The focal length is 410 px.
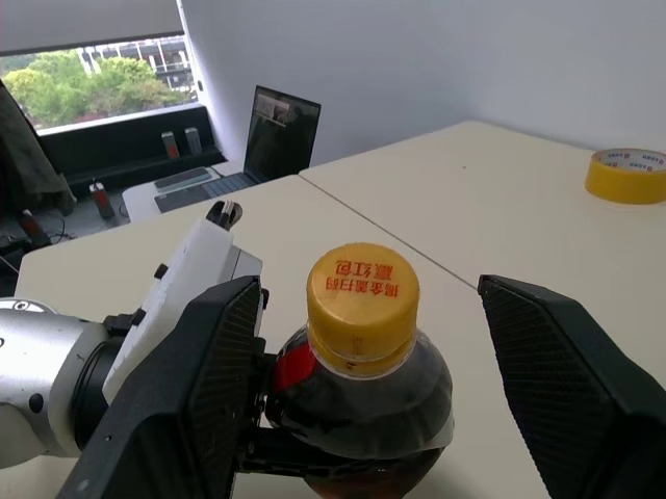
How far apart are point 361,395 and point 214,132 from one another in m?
1.533

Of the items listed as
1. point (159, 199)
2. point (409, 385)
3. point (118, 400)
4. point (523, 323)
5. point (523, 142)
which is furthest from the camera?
point (159, 199)

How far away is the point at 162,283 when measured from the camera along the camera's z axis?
0.423ft

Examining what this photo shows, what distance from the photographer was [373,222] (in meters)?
0.482

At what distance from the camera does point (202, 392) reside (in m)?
0.063

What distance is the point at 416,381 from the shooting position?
10.8cm

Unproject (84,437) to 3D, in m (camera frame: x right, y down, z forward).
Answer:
(-0.093, 0.072, 0.156)

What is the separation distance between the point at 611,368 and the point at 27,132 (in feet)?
4.555

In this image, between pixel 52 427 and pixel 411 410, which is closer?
pixel 411 410

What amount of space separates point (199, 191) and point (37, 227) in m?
0.661

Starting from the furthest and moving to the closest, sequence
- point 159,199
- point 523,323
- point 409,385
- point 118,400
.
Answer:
point 159,199 → point 409,385 → point 523,323 → point 118,400

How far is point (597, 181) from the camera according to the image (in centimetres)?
47.3

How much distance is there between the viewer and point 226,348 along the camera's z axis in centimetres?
7.5

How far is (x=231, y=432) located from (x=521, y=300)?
6.2cm

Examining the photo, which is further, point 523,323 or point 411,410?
point 411,410

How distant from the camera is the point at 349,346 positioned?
0.289 feet

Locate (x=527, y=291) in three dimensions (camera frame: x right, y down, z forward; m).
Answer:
(0.041, 0.009, 0.083)

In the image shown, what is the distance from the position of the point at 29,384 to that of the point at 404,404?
13.5 cm

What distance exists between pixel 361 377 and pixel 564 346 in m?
0.046

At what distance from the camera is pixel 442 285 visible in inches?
14.63

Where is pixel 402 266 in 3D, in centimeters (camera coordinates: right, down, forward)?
(1.7, 0.4, 9.4)

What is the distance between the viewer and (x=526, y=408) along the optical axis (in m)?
0.080

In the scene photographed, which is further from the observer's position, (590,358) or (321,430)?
(321,430)
